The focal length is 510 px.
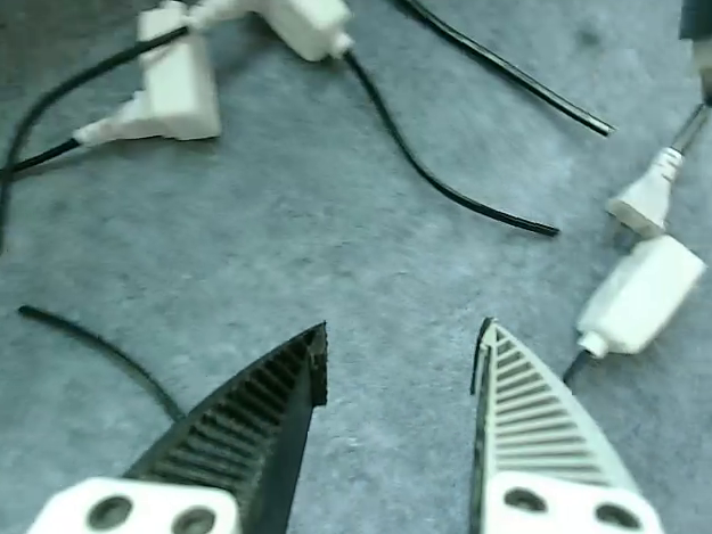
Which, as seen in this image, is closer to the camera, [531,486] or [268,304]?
[531,486]

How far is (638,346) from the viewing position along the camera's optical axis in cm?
20.4

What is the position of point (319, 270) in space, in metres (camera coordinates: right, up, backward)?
(-0.016, -0.002, -0.231)

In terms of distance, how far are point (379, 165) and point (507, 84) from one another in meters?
0.071

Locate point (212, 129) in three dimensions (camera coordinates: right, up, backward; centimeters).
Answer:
(-6.4, 6.1, -23.0)

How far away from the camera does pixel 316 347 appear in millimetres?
122

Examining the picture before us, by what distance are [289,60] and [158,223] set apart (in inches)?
3.81

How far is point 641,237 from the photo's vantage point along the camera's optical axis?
0.235 m

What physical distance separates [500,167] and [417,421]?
120 mm

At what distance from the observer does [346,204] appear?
0.769 feet

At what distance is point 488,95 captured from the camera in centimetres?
24.0

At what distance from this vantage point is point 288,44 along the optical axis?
0.793 feet

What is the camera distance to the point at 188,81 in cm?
21.0

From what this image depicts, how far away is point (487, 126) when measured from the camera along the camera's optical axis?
0.238 metres

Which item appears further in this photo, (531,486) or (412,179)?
(412,179)

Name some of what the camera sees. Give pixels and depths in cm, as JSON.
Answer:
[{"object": "white socket block", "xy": [640, 293], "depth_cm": 20.7}]

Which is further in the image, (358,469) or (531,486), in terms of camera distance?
(358,469)

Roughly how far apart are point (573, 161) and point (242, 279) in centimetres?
16.0
